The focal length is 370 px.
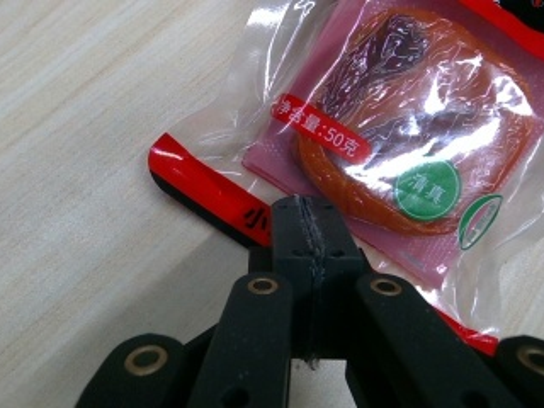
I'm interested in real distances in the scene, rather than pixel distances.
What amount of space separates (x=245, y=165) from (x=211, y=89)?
4.2 cm

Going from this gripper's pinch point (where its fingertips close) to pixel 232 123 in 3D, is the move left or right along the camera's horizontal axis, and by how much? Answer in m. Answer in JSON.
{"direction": "left", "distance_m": 0.022}

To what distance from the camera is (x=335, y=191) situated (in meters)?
0.09

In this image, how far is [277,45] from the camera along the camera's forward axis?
0.380 feet

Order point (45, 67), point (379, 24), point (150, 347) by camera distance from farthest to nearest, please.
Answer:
1. point (45, 67)
2. point (379, 24)
3. point (150, 347)

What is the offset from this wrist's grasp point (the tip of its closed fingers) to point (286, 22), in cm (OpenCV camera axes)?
(-0.4, -6.5, 0.2)

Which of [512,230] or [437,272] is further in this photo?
[512,230]

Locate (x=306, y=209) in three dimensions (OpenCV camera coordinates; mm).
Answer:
(9, 1, 93)

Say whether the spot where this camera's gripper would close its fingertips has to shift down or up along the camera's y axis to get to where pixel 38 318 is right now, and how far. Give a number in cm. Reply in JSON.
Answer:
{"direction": "down", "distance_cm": 2.4}

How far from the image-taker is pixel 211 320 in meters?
0.11

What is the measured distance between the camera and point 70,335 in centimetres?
10.1

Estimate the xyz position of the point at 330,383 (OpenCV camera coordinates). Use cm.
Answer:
(1.5, 4.6, 9.5)

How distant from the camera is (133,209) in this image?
4.38 inches

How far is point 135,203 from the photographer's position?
0.367ft

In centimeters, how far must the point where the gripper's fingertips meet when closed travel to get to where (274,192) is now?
2.1

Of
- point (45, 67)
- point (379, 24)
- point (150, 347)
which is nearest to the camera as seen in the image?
point (150, 347)

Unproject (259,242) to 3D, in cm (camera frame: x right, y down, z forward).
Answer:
(-0.3, 1.0, 9.5)

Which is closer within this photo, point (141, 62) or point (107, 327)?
point (107, 327)

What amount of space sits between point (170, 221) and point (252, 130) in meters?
0.04

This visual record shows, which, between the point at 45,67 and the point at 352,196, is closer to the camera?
the point at 352,196

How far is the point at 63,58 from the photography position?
119 mm

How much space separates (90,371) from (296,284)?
6.6 centimetres

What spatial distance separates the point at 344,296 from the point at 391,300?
0.01 m

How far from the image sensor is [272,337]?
57 millimetres

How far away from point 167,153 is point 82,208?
1.18 inches

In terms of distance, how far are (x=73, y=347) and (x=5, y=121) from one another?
0.234ft

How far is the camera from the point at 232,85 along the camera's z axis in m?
0.12
